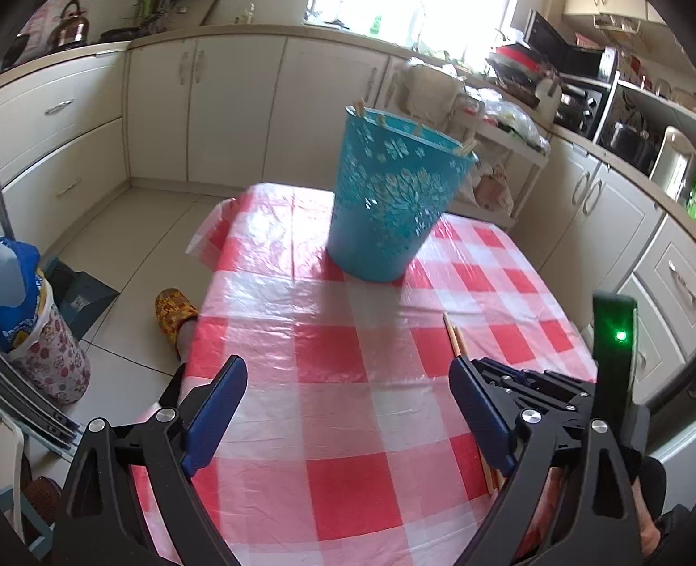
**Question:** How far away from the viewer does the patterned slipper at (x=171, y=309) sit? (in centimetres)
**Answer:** Roughly 56.5cm from the viewpoint.

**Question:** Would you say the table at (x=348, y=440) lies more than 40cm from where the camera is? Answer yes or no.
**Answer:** no

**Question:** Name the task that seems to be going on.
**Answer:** Putting wooden sticks into a container

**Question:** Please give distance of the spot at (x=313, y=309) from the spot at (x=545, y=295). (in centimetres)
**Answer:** 39.1cm

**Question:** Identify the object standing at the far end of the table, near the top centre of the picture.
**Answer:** It is a blue bucket-like container with a leafy, flowery pattern.

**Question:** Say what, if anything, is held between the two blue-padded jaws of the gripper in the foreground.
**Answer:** Nothing is held between the gripper's jaws.

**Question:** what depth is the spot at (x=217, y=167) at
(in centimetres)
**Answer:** Roughly 102.0cm.

